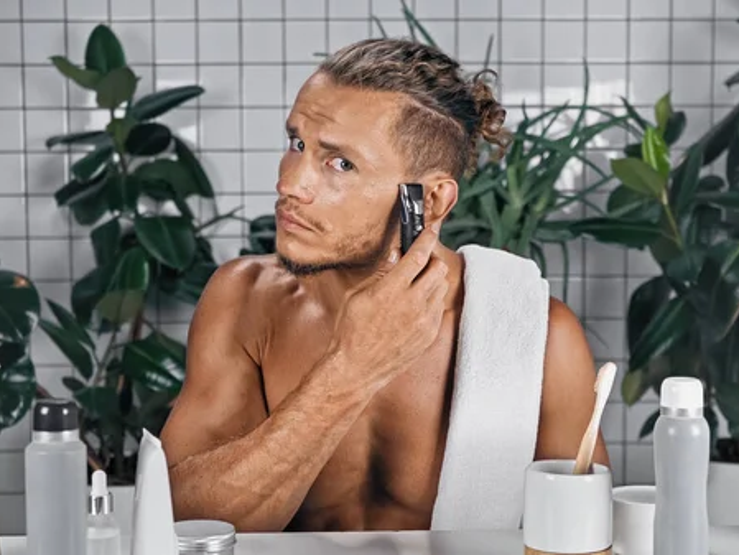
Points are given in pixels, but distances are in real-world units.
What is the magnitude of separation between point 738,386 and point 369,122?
119 centimetres

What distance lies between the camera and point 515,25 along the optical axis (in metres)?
2.66

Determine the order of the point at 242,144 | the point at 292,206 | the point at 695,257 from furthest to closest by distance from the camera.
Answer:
the point at 242,144 → the point at 695,257 → the point at 292,206

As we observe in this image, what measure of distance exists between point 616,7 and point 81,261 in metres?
1.29

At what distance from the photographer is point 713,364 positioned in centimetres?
231

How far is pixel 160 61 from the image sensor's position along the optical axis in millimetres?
2681

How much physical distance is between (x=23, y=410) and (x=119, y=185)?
50 cm

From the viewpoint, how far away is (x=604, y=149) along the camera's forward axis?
2.69 meters

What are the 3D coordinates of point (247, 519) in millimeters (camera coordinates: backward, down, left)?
(-1354, 265, 133)

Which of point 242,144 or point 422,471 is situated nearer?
point 422,471

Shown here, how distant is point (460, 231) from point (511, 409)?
100cm

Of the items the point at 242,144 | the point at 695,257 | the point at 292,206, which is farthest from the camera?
the point at 242,144

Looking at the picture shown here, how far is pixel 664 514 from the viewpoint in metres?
1.07

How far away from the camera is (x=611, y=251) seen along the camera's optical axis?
107 inches

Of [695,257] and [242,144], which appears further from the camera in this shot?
[242,144]

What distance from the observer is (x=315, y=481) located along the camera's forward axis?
4.91 feet

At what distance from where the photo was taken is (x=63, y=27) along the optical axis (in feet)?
8.75

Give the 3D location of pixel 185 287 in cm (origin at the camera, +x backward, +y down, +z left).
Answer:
(-247, 2, 37)

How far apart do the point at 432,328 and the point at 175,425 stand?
1.17 feet

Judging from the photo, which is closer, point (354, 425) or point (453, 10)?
point (354, 425)

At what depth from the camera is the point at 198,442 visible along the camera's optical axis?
1.46 metres

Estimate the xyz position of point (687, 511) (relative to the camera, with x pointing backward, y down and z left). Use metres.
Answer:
(-1.06, 0.20, -0.27)

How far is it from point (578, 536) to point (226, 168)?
179cm
